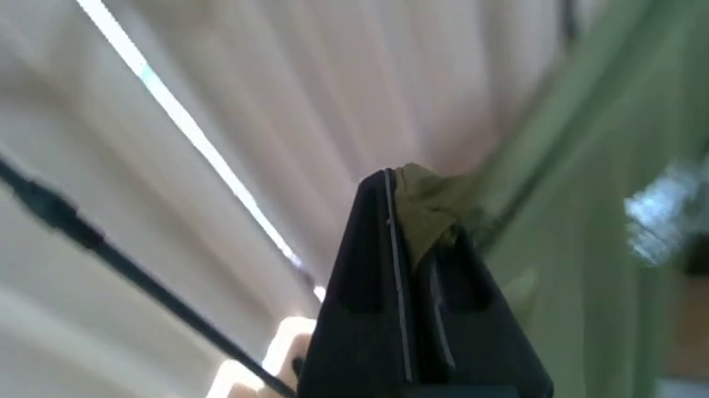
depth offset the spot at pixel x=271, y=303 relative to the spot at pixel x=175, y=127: 34.5 cm
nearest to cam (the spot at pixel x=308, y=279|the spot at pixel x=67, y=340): the spot at pixel x=67, y=340
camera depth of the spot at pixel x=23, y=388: 88.0 cm
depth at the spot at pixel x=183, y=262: 88.8 cm
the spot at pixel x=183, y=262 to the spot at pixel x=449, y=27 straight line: 77.5 cm
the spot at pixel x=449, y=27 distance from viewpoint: 93.6 cm
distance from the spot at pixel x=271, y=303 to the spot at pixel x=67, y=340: 44.1 cm
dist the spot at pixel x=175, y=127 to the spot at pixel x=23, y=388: 65.2 cm
